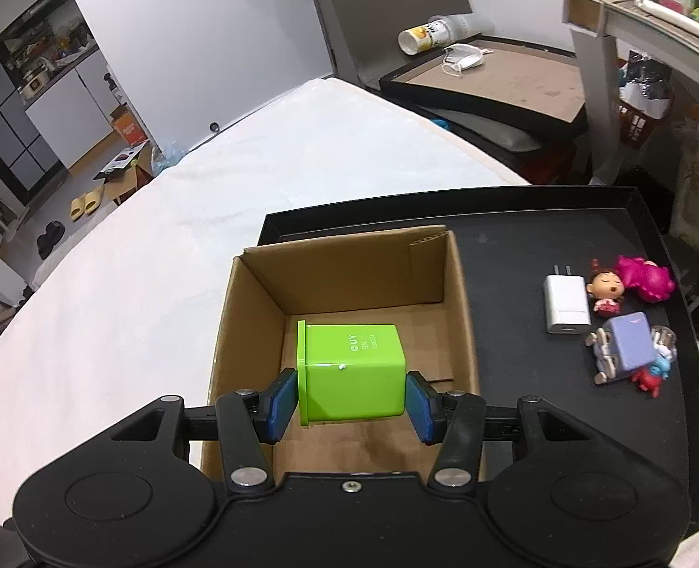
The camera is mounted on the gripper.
1. Find the distance between the point at <383, 399> and the camera. In m, please. Number only.
0.129
2. Find the distance between the bright green plastic block at pixel <351, 373> and the camera. In m, please. Number only.
0.128
3. Find the distance between the white charger at pixel <566, 303> and the camera. In m, please. Number only.
0.250
4. Find the distance between the black tray at pixel <551, 229> and the camera. In m, please. Number only.
0.308
5. Find the distance between the open cardboard box at pixel <342, 275> and the camera. In m, please. Number only.
0.262
6. Find the distance between the point at <120, 359> and the camera. In m, please. Number only.
0.350
7. Tell me how far into the scene the point at <180, 368> sits, measured from the camera. In m, please. Number only.
0.325
